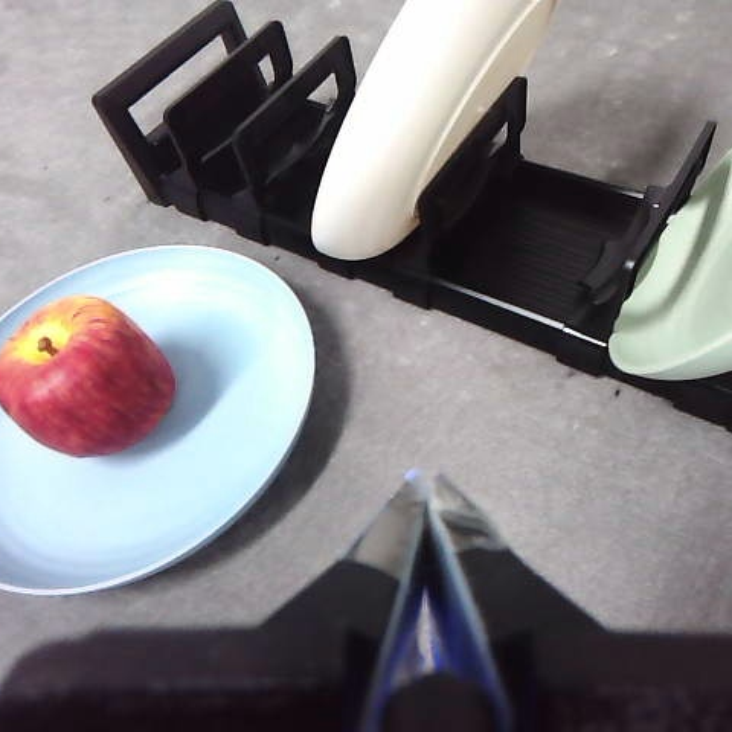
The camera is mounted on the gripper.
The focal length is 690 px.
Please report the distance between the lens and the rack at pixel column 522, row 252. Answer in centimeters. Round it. 39 centimeters
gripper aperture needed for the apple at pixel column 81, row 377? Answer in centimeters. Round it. 7 centimeters
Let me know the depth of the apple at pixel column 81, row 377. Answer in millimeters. 299 millimeters
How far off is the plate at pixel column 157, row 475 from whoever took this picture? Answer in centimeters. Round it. 34 centimeters
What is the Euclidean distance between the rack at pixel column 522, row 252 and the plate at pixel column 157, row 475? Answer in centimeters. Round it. 23 centimeters
